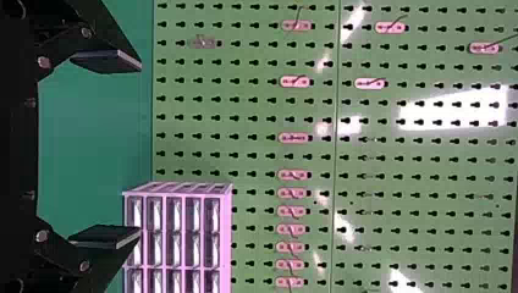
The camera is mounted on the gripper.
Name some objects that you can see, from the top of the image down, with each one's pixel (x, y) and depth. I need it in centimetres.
pink pegboard hook: [288, 25], 70.3 cm
pink pegboard hook: [380, 27], 70.1 cm
pink pegboard hook: [474, 48], 69.9 cm
pink pegboard hook: [286, 81], 70.5 cm
pink pegboard hook: [362, 83], 70.3 cm
pink pegboard hook: [286, 138], 71.1 cm
green pegboard: [397, 141], 72.5 cm
pink pegboard hook: [284, 175], 71.7 cm
pink pegboard hook: [284, 193], 71.9 cm
pink pegboard hook: [291, 211], 71.9 cm
pink pegboard hook: [295, 230], 71.8 cm
pink pegboard hook: [282, 247], 72.5 cm
pink pegboard hook: [284, 264], 72.2 cm

